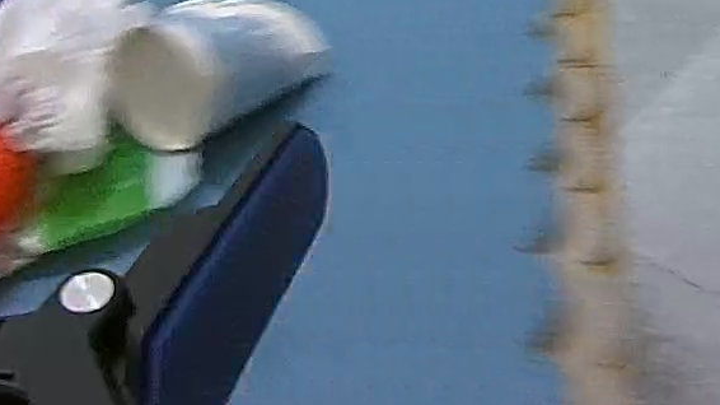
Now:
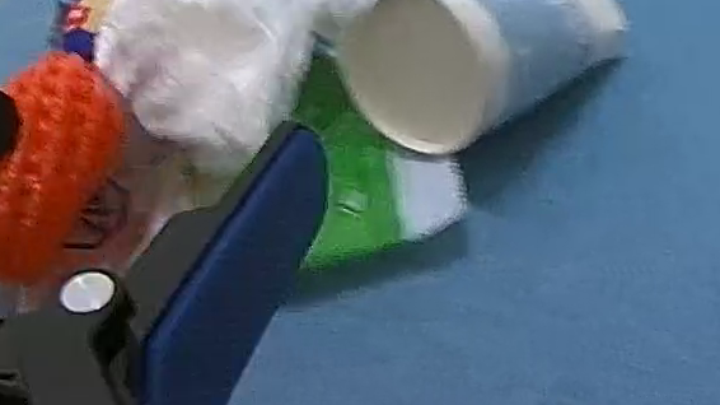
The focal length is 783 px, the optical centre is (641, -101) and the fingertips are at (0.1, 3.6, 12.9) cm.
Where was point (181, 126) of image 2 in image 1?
[40, 144]
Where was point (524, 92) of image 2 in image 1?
[239, 99]
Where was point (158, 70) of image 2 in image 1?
[23, 104]
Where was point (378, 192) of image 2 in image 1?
[136, 179]
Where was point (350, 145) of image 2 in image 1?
[125, 147]
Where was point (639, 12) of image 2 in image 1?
[341, 36]
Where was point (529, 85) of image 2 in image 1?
[243, 95]
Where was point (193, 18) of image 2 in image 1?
[38, 62]
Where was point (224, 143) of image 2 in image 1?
[70, 152]
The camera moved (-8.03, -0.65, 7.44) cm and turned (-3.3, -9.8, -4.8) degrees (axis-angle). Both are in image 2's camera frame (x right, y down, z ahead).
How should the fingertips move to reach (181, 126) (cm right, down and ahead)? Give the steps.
Same point in image 1: (40, 144)
Lens distortion: too large to triangulate
Depth ~ 17.3 cm
Right of the camera ~ -12.0 cm
Down from the camera ~ 5.9 cm
From the fingertips = (right, down, depth) - fingertips = (-12.0, 5.9, 17.3) - (0.1, 3.6, 12.9) = (-12.1, 2.3, 4.4) cm
Is that point where the fingertips would close? no
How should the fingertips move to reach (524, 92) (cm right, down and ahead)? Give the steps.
Same point in image 1: (239, 99)
Lens distortion: too large to triangulate
Depth ~ 22.0 cm
Right of the camera ~ -3.4 cm
Down from the camera ~ 5.6 cm
From the fingertips = (right, down, depth) - fingertips = (-3.4, 5.6, 22.0) - (0.1, 3.6, 12.9) = (-3.5, 2.0, 9.1) cm
Is that point where the fingertips would close? no
